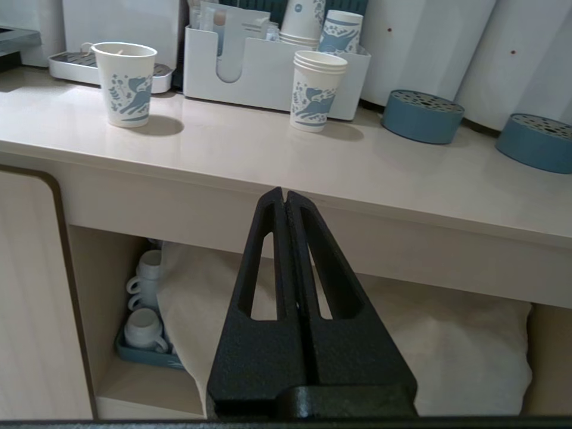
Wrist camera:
1. Find the distance between the point at [534, 142] and the camera. Tell me briefly.
Roughly 0.618 metres.
2. Find the distance between the point at [434, 207] and the camera. Tell me briefly.
Roughly 0.453 metres.
3. Find the distance between the point at [545, 50] and the camera. Tell me briefly.
Roughly 0.642 metres.
4. Find the distance between the point at [31, 30] and the camera. Tell me briefly.
Roughly 0.587 metres.
